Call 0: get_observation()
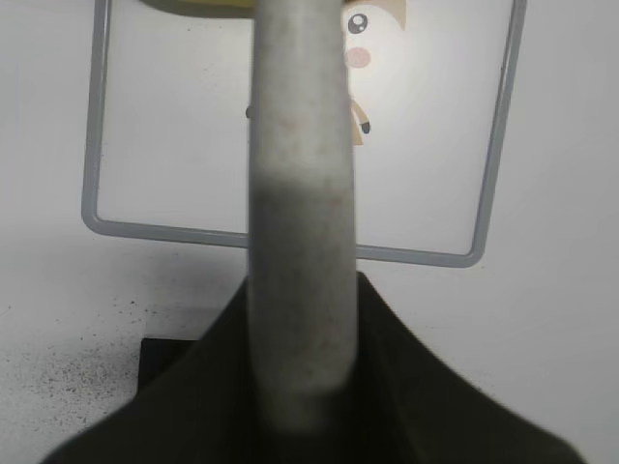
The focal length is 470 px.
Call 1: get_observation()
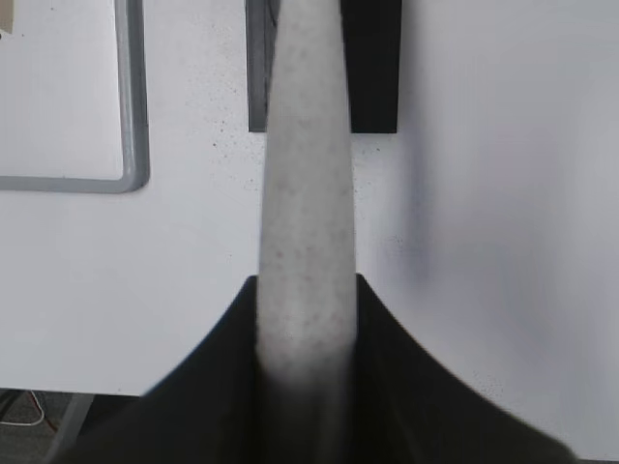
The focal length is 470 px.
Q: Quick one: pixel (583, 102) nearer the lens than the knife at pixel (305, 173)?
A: No.
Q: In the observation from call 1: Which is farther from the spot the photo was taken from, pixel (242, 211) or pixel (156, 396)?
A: Pixel (242, 211).
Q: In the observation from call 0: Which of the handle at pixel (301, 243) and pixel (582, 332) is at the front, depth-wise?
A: The handle at pixel (301, 243).
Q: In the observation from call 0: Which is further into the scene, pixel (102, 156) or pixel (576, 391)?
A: Pixel (576, 391).
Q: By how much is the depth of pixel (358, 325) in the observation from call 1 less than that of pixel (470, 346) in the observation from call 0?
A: 184 mm.
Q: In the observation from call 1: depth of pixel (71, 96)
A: 250 mm.
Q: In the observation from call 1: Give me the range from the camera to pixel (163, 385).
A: 74 mm.
